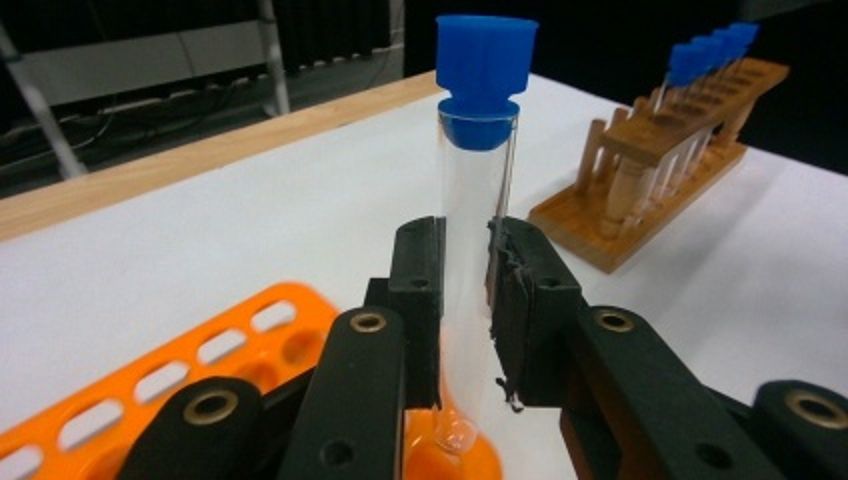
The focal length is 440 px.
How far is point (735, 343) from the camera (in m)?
0.239
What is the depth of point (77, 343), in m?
0.220
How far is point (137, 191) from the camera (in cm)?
35.9
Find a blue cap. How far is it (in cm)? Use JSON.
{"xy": [485, 55], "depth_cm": 5.9}
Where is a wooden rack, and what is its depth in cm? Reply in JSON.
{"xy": [667, 149], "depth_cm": 23.1}
